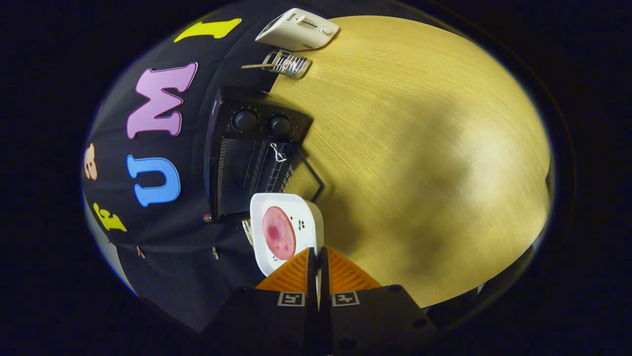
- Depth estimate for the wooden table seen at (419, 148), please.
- The range from the camera to the wooden table seen at (419, 148) is 17.5 cm.
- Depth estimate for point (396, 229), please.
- The range from the camera to point (396, 229) is 21.2 cm.
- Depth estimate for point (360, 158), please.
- The range from the camera to point (360, 158) is 24.9 cm.
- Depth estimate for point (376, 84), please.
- The range from the camera to point (376, 84) is 19.8 cm.
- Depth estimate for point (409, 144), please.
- The range from the camera to point (409, 144) is 18.5 cm.
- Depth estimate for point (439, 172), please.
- The range from the camera to point (439, 172) is 15.9 cm.
